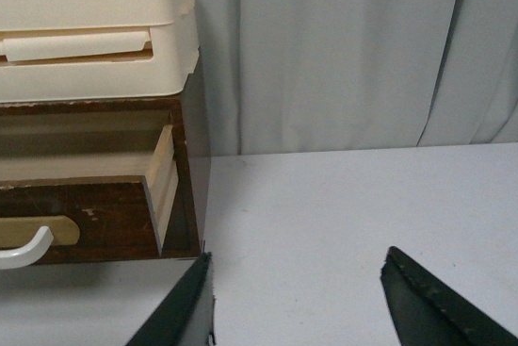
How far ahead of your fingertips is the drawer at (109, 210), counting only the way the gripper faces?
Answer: About 14.8 cm
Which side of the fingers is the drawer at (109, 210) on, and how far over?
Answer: Left: 11.2 cm
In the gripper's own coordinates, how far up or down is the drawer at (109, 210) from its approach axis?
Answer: Down: 9.1 cm
